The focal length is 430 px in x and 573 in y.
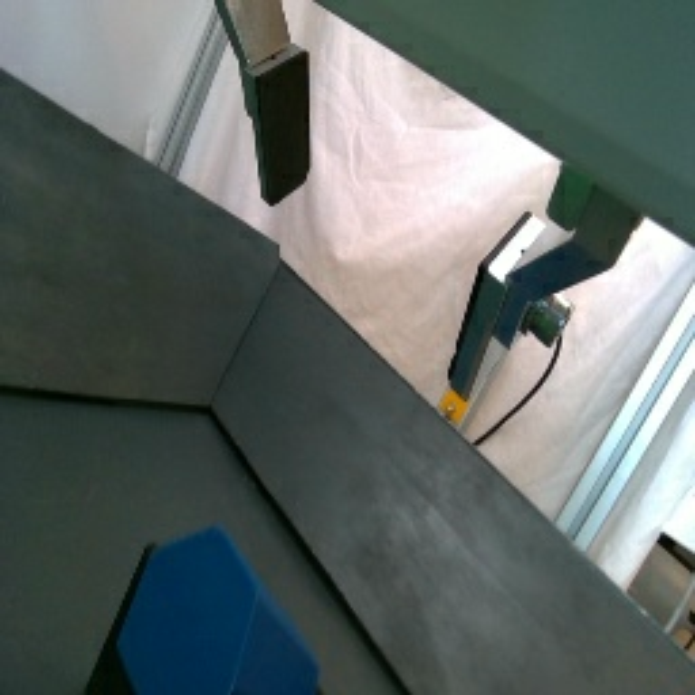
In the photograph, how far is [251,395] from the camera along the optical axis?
1.720 ft

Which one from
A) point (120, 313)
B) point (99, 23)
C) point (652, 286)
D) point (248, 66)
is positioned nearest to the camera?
point (248, 66)

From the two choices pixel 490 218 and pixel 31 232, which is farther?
pixel 490 218

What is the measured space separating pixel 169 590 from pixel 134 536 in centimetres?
19.5

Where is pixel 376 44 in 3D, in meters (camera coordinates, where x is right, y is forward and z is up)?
(0.065, 0.742, 0.403)

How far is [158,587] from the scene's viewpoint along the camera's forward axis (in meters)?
0.15

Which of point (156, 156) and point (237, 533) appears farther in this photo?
point (156, 156)

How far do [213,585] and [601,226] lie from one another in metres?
0.14

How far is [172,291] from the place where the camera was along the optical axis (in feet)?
1.59

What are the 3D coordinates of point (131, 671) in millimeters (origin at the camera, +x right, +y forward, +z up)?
(-71, 143, -82)

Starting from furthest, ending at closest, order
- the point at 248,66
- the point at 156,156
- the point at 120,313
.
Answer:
1. the point at 156,156
2. the point at 120,313
3. the point at 248,66

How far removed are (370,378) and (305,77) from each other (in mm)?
411

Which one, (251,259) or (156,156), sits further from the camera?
(156,156)

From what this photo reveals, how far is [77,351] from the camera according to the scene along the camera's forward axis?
38.8 centimetres

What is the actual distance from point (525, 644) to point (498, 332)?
35.9 cm

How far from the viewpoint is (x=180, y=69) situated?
986 mm

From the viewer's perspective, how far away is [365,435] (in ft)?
1.63

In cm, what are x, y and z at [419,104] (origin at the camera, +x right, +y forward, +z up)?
(13.2, 69.8, 30.5)

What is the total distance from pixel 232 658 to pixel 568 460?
0.50m

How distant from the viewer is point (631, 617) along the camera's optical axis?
1.297 feet

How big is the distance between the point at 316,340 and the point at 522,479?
0.30 m

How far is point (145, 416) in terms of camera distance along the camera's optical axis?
0.44 metres

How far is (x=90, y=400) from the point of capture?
40.3 cm
